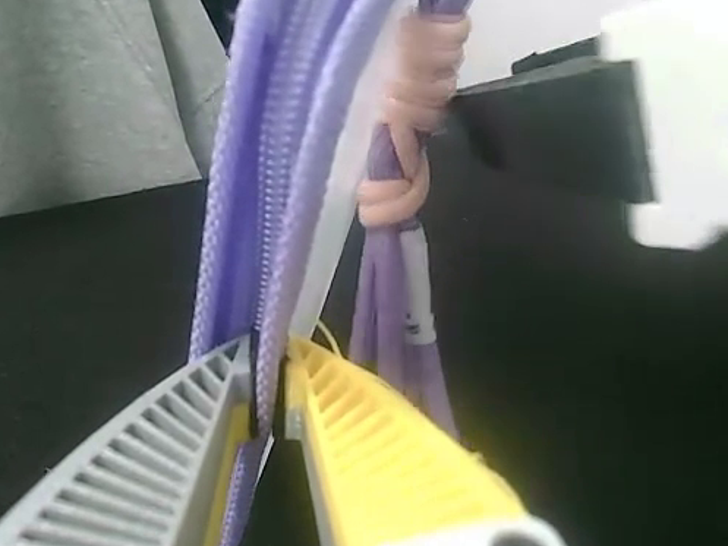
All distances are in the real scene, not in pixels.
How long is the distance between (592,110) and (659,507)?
0.624 ft

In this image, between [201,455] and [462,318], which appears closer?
[201,455]

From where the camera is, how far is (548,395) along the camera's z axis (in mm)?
299

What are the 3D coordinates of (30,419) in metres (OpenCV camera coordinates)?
(-0.145, 0.064, 0.288)

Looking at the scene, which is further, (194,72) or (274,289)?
(194,72)

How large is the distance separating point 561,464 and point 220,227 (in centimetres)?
19.4

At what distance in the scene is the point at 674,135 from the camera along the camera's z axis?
10.9 cm

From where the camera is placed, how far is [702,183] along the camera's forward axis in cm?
11.0

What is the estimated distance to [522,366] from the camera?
1.030 feet

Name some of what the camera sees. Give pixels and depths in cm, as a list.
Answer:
- purple pouch (298, 113): 12.1 cm
- grey cloth (22, 69): 42.4 cm

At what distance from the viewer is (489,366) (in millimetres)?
314

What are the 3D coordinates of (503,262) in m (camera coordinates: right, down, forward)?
(0.078, -0.006, 0.382)

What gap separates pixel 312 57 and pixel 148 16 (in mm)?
387

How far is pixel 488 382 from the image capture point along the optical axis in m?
0.305

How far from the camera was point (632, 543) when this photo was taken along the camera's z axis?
24.4 cm

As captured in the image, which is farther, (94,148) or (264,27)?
(94,148)

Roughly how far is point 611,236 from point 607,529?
0.200 m

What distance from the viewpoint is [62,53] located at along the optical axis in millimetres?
432
